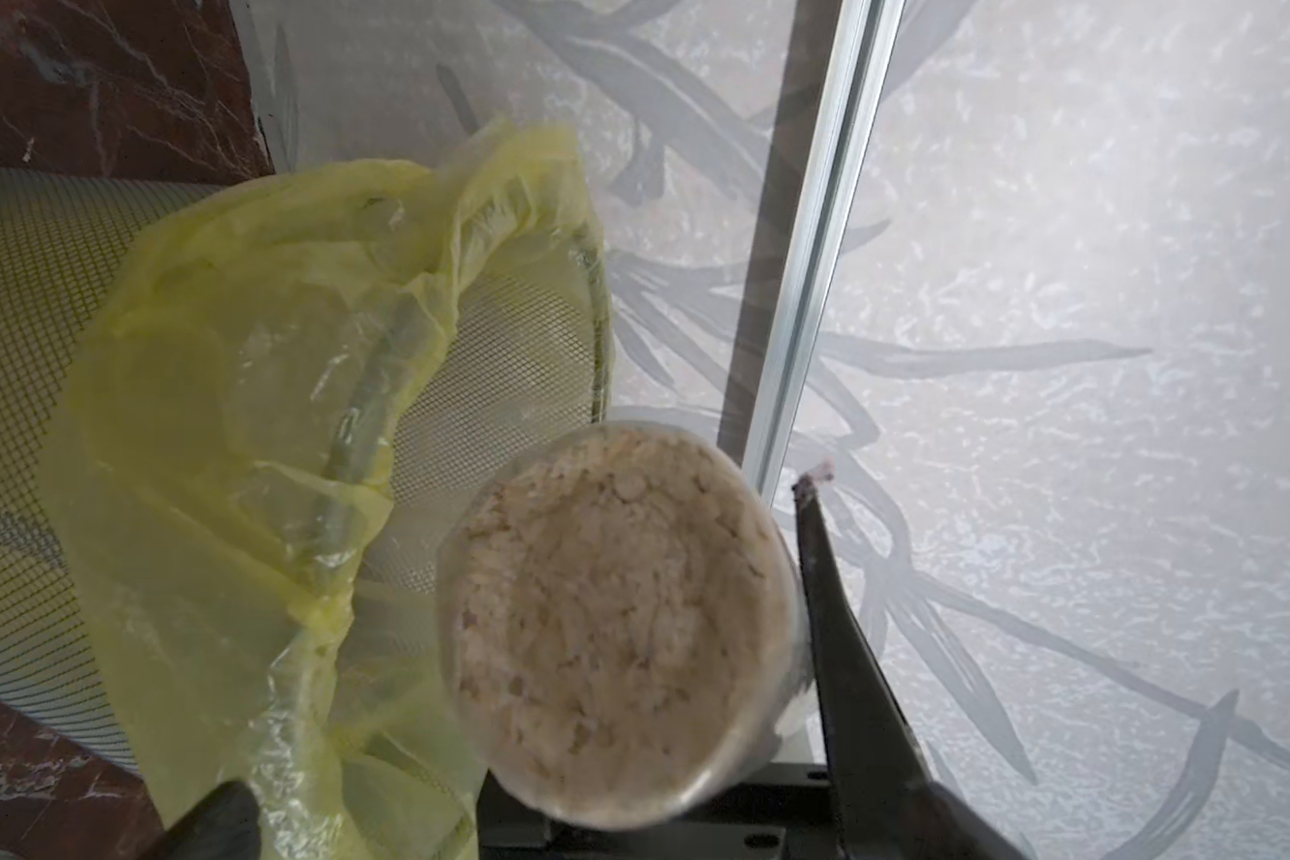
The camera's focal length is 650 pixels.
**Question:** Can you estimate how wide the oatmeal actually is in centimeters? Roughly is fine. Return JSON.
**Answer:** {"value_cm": 6}

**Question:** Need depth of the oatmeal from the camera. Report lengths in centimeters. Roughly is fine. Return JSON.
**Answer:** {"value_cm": 11}

